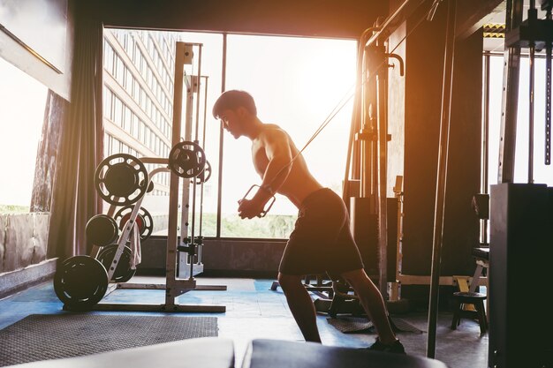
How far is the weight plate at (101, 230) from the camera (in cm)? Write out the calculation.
Endpoints: (85, 230), (118, 230)
True size ≈ 28.2 cm
Size in the image = 118 - 85 = 33 px
Focal length ≈ 480 px
Depth = focal length · true size / size in the image = 480 · 28.2 / 33 = 410.2 cm
